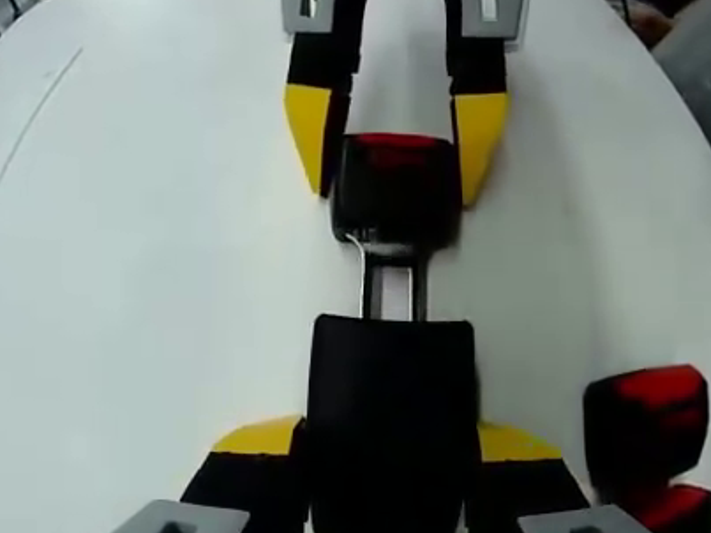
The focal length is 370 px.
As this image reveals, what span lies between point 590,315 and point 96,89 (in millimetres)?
368

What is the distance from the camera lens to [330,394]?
0.100 metres

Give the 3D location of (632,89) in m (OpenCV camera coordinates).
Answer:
(0.201, -0.127, 0.193)

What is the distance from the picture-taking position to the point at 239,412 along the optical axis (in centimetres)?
13.2

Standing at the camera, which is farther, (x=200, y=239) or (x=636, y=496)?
(x=200, y=239)

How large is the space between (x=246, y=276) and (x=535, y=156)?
0.500 ft

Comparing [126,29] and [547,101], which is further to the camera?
[126,29]

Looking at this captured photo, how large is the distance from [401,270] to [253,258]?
0.063 metres

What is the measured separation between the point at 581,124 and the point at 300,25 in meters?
0.165

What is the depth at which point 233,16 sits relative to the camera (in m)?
0.246

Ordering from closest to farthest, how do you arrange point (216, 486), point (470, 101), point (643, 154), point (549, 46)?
1. point (216, 486)
2. point (470, 101)
3. point (643, 154)
4. point (549, 46)

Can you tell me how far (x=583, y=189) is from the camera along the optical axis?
6.34 inches

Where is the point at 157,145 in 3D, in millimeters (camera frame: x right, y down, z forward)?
(-118, -69, 189)

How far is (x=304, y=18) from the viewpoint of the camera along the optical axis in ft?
0.410

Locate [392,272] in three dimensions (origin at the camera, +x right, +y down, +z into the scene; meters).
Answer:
(0.015, 0.003, 0.150)

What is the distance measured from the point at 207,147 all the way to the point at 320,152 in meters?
0.079

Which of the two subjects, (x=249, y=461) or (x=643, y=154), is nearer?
(x=249, y=461)

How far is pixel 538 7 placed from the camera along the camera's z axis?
0.777 ft

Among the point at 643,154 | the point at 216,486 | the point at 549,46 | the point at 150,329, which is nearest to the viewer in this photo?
the point at 216,486

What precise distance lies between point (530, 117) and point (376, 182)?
0.368 feet

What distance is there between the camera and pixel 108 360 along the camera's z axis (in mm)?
141

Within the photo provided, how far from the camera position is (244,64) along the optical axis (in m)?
0.214

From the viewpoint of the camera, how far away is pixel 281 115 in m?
0.190
